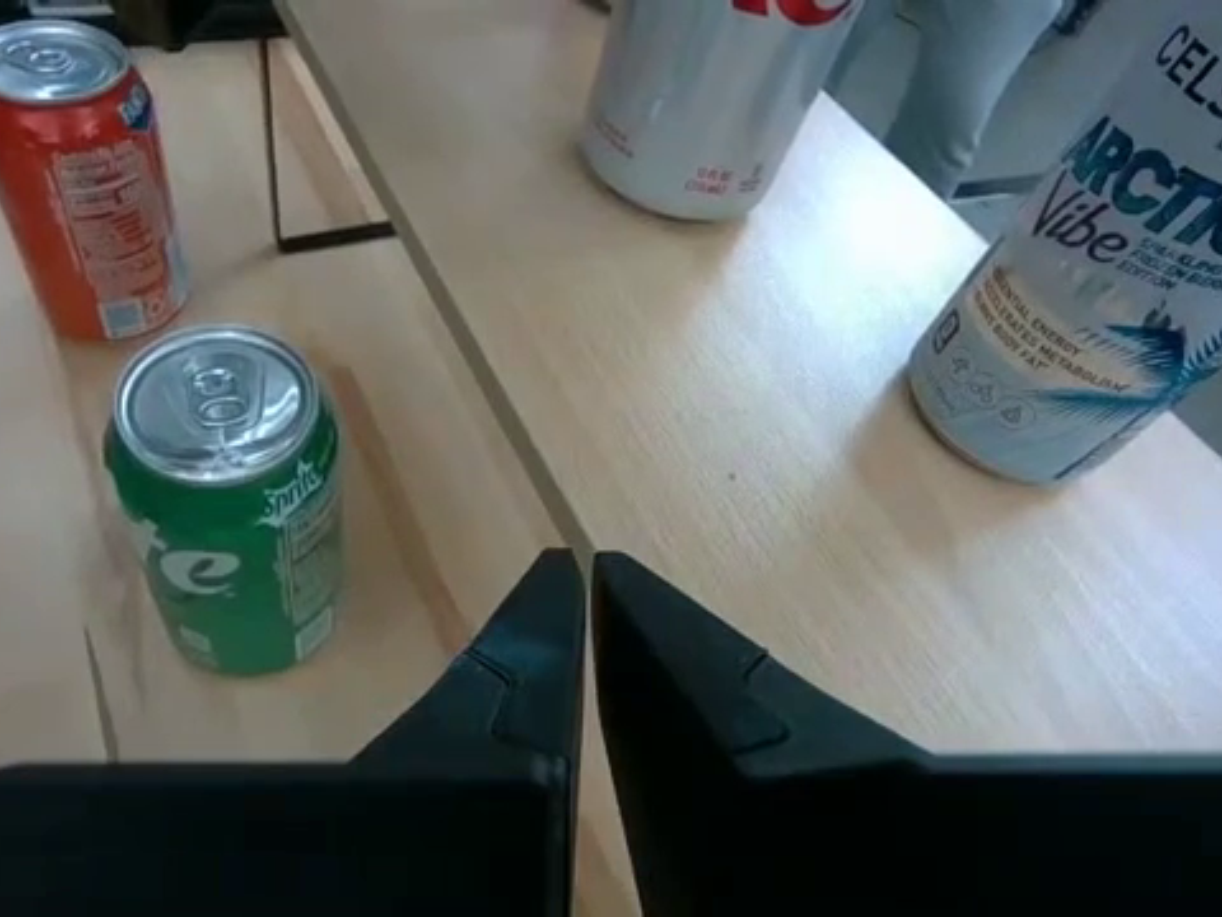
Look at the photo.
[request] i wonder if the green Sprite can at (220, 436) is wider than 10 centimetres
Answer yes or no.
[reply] no
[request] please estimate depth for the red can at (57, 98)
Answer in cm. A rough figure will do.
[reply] 29
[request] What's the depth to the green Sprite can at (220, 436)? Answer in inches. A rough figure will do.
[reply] 8
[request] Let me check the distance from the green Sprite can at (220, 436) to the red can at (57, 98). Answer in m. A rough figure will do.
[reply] 0.16
